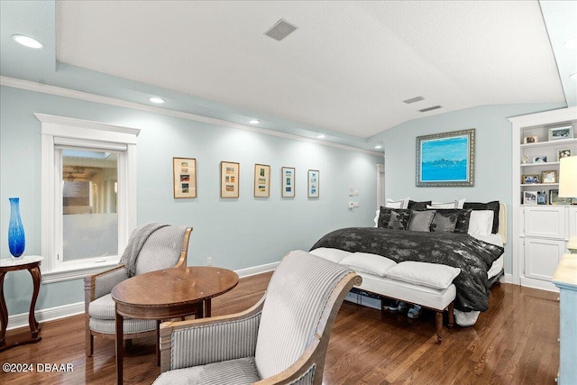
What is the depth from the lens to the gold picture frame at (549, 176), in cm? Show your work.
Edges: (541, 176), (557, 176)
True size parallel to the image plane ≈ 23.0 cm
Size in the image = 557 − 541 = 16 px
Focal length ≈ 280 px
Depth = focal length × true size / size in the image = 280 × 23.0 / 16 = 402.5 cm
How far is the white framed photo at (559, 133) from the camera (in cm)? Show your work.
Edges: (548, 134), (573, 131)
True size parallel to the image plane ≈ 34.0 cm
Size in the image = √((573 − 548)² + (134 − 131)²) = 25 px
Depth = focal length × true size / size in the image = 280 × 34.0 / 25 = 380.8 cm
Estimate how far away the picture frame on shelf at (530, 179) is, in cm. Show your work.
Edges: (521, 179), (539, 179)
True size parallel to the image plane ≈ 26.8 cm
Size in the image = 539 − 521 = 18 px
Depth = focal length × true size / size in the image = 280 × 26.8 / 18 = 416.9 cm
